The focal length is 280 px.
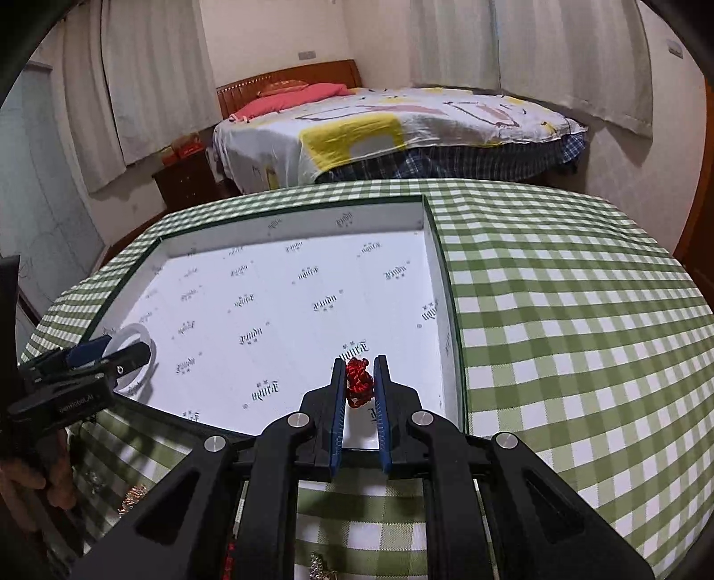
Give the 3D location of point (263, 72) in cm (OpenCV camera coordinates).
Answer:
(-84.2, -198.0, 166.6)

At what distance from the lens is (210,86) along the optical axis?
1.446 meters

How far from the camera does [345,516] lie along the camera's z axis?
0.098 metres

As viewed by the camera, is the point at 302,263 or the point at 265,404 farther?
the point at 302,263

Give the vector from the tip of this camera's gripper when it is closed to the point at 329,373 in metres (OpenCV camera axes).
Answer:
(-0.019, 0.007, 0.027)

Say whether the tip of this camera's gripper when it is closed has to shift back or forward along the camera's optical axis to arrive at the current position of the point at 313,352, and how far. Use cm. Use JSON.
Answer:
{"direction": "forward", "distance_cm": 3.9}

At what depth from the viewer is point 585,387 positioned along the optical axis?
118 mm

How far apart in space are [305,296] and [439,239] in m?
0.107

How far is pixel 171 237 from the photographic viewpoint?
0.926ft

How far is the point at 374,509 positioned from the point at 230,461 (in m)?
0.078

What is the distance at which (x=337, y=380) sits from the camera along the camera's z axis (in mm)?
102

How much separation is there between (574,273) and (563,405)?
0.432 feet

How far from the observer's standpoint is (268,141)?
0.550 meters

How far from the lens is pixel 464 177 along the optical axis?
0.644 meters

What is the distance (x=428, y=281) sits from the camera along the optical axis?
199 mm

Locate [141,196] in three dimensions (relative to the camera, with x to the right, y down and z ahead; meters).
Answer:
(-1.927, -0.905, 1.703)

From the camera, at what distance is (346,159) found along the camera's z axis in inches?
18.30

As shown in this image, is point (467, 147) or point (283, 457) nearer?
point (283, 457)

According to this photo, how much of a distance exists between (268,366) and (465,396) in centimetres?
11.9

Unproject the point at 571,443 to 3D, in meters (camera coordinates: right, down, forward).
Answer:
(0.114, 0.078, 0.098)

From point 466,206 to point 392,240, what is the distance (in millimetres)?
134

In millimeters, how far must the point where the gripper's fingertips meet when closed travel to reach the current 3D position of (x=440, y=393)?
44

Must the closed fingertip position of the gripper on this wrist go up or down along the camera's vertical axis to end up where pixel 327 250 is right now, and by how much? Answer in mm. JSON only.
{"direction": "up", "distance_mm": 80}

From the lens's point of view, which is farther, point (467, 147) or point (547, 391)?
point (467, 147)

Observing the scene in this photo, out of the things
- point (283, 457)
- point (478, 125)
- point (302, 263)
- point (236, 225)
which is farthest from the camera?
point (478, 125)

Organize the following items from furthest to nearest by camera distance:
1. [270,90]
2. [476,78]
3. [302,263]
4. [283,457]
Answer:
[270,90] > [476,78] > [302,263] > [283,457]

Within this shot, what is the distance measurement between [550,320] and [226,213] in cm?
47.8
